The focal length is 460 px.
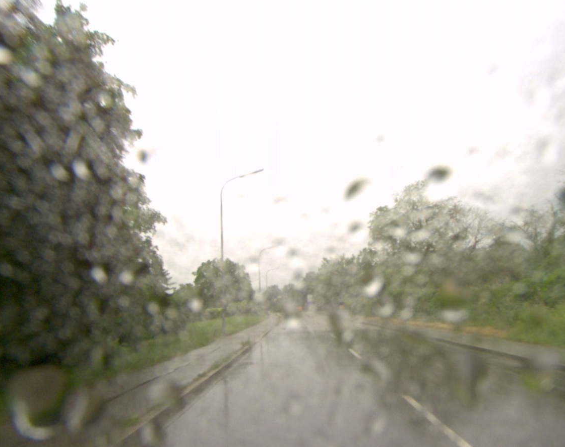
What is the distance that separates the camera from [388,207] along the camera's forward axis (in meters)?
75.2

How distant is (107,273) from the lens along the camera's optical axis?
886 centimetres

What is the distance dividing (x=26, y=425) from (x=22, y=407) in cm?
68

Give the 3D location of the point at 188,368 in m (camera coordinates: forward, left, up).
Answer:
(11.73, 2.46, -3.82)

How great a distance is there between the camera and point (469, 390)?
26.7ft

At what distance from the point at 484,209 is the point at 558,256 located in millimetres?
12283

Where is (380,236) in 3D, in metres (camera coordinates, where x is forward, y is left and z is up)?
(73.39, -15.80, -2.28)

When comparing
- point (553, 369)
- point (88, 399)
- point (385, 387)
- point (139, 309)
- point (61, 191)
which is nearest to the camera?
point (61, 191)

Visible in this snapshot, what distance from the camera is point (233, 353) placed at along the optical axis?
14.0m

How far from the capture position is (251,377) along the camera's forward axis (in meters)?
10.5

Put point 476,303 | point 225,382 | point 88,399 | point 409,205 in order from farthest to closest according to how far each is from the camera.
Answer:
point 409,205, point 476,303, point 225,382, point 88,399

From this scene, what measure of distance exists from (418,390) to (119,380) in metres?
6.32

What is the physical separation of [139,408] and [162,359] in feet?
19.7

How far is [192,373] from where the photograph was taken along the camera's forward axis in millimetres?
10625

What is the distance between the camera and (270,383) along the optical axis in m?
9.54

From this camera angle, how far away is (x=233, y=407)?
286 inches

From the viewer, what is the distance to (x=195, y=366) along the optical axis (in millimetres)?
11930

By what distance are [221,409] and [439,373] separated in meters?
5.68

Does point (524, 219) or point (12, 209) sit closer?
point (12, 209)

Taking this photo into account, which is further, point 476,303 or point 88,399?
point 476,303

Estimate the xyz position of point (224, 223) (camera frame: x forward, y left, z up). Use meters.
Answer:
(25.39, 3.11, -0.12)

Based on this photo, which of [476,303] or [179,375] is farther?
[476,303]

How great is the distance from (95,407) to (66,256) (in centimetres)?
249
